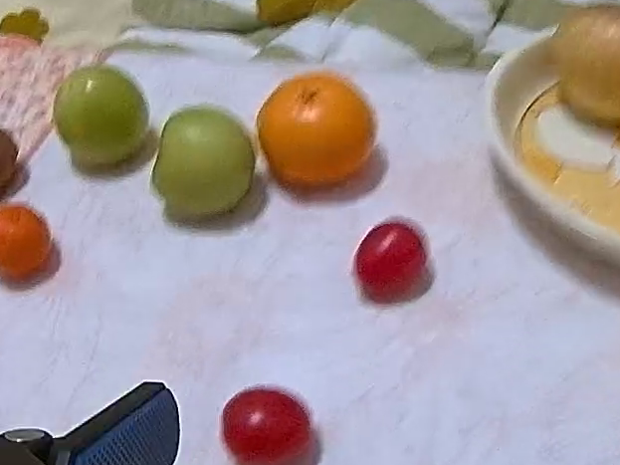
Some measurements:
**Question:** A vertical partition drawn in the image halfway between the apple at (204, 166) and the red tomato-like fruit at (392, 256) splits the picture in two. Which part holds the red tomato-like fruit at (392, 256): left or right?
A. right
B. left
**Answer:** A

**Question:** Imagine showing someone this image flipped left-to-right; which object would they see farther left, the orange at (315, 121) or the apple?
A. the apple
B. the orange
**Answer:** B

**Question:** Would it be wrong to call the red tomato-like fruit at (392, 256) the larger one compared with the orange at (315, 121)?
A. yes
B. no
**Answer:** A

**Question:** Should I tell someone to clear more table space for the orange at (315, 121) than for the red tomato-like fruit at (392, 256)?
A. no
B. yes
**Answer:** B

